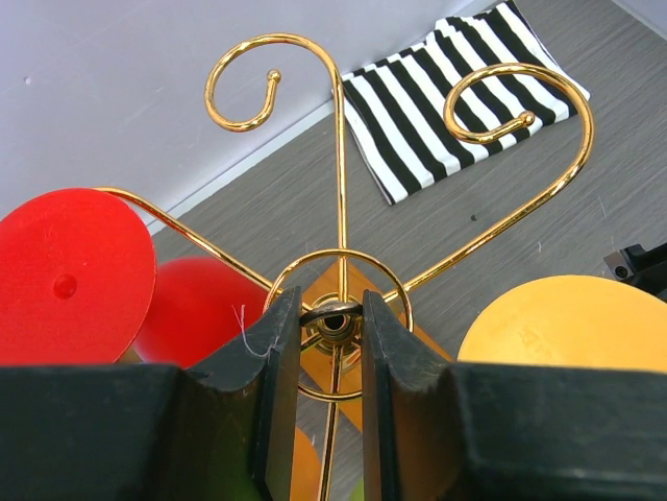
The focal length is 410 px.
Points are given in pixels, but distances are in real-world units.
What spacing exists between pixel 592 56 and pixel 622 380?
2.164ft

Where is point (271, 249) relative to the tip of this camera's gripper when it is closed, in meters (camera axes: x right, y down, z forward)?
(-0.075, -0.020, 0.358)

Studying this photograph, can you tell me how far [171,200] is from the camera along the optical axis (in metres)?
0.539

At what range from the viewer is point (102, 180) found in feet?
1.462

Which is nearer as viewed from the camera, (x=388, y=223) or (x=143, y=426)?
(x=143, y=426)

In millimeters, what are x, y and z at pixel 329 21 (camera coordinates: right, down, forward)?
(-4, -267, 469)

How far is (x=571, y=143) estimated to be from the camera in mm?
508

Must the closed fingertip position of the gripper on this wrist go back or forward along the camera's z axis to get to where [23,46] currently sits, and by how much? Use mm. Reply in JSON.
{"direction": "forward", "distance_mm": 156}

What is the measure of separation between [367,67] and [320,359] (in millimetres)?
398

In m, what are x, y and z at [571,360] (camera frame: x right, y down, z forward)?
(0.073, 0.033, 0.124)

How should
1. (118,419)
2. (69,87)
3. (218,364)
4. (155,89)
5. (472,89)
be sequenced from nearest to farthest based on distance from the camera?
(118,419)
(218,364)
(69,87)
(155,89)
(472,89)

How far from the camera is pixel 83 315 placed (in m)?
0.138

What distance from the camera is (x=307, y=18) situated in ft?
1.464

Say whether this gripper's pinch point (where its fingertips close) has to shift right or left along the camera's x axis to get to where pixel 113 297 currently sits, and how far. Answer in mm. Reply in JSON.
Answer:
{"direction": "left", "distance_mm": 73}

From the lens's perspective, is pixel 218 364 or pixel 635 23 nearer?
pixel 218 364

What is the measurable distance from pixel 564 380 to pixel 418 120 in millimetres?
537

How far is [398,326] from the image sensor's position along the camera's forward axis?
4.17 inches

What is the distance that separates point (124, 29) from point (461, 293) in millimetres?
418

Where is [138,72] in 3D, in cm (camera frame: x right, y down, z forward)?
(-18.2, -16.7, 37.6)

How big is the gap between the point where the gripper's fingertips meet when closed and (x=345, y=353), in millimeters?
22

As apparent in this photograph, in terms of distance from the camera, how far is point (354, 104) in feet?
1.777

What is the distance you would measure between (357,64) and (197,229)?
313 mm

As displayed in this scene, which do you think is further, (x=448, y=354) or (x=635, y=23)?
(x=635, y=23)

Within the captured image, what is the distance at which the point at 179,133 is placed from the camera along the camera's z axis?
0.461 m

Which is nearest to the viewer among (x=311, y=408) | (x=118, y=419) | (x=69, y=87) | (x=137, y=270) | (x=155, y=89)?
(x=118, y=419)

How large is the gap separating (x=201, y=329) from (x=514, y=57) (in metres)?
0.542

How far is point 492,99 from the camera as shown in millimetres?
527
